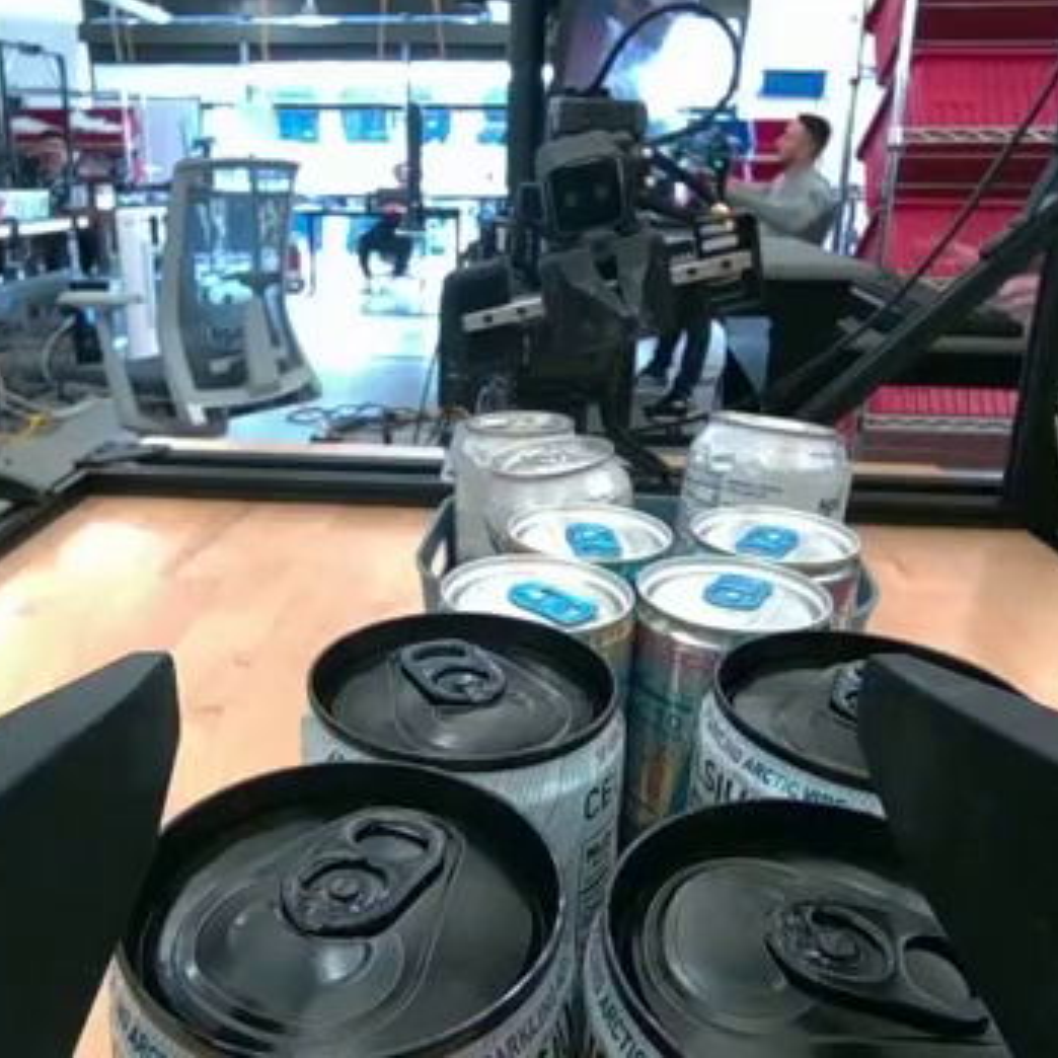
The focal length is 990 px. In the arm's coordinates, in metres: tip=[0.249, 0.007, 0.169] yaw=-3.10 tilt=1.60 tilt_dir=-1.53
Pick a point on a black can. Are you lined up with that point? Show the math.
Black can: pixel (764, 950)
Spot straight below the gripper: (534, 973)
Error right in the image ≈ 0.030 m
Error up in the image ≈ 0.005 m
Image right, in the arm's axes = (cos(yaw), sin(yaw)) = (cos(-3.10), sin(-3.10)) = (-0.999, -0.042)
Image up, in the arm's axes = (-sin(yaw), cos(yaw)) = (0.042, -0.999)
Move = error right · image right + error up · image up = 0.030 · (-0.999, -0.042) + 0.005 · (0.042, -0.999) = (-0.030, -0.006) m
Goal = tip + move = (0.249, 0.007) + (-0.030, -0.006) = (0.219, 0.001) m
Distance to move = √((-0.030)² + (-0.006)²) = 0.031 m
Lined up (within 0.02 m)? 0.031 ≥ 0.02, so no
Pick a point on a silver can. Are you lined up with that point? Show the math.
Silver can: pixel (770, 536)
Spot straight below the gripper: (534, 973)
Error right in the image ≈ 0.089 m
Error up in the image ≈ 0.196 m
Image right, in the arm's axes = (cos(yaw), sin(yaw)) = (cos(-3.10), sin(-3.10)) = (-0.999, -0.042)
Image up, in the arm's axes = (-sin(yaw), cos(yaw)) = (0.042, -0.999)
Move = error right · image right + error up · image up = 0.089 · (-0.999, -0.042) + 0.196 · (0.042, -0.999) = (-0.081, -0.200) m
Goal = tip + move = (0.249, 0.007) + (-0.081, -0.200) = (0.168, -0.193) m
Distance to move = √((-0.081)² + (-0.200)²) = 0.216 m
Lined up (within 0.02 m)? 0.216 ≥ 0.02, so no
